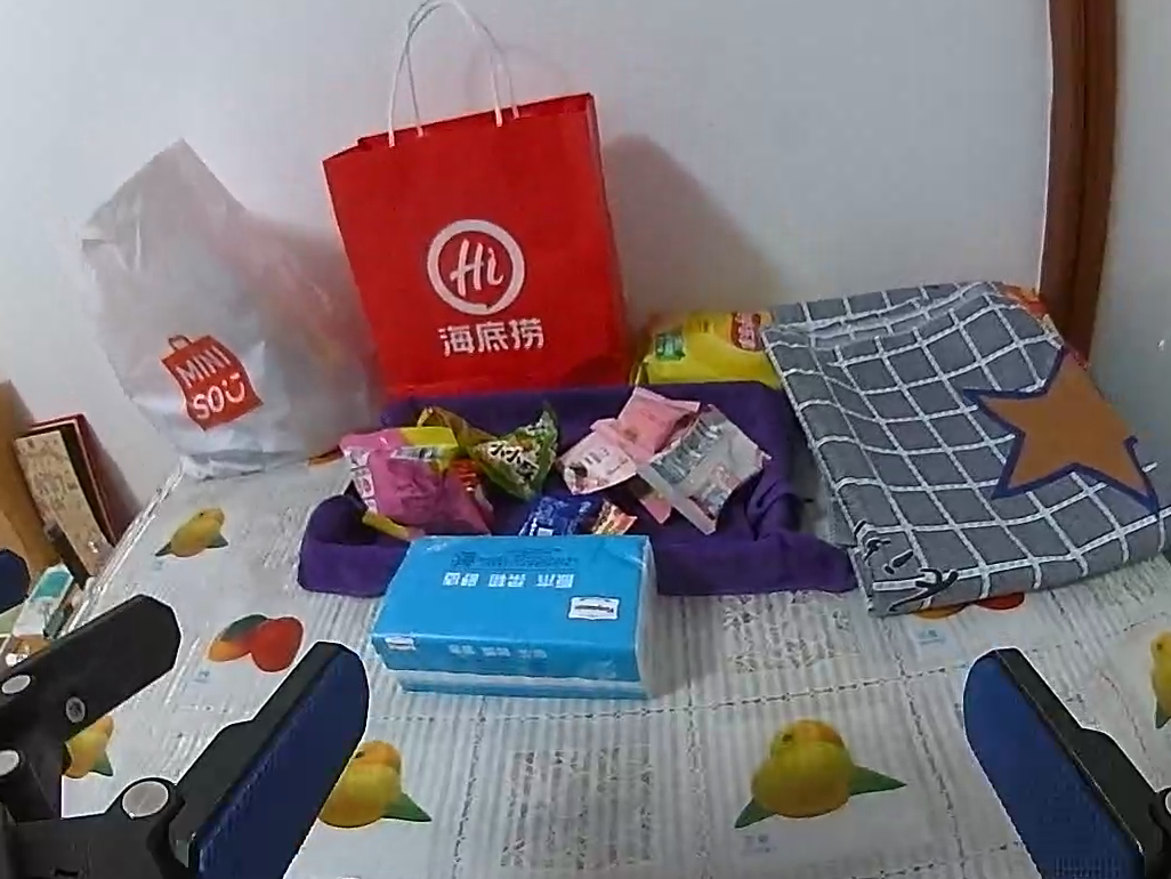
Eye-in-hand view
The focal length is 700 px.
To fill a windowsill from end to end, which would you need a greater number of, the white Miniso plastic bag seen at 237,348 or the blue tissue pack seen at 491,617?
The blue tissue pack.
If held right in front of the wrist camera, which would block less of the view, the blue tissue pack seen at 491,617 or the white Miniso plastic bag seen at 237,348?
The blue tissue pack.
